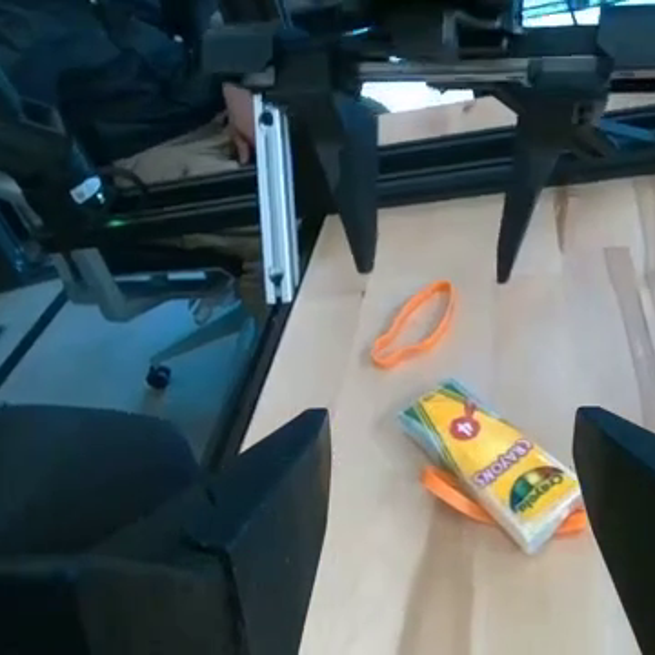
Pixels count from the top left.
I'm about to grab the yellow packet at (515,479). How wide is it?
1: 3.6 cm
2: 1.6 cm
1
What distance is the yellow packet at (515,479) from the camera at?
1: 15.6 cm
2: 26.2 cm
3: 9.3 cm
2
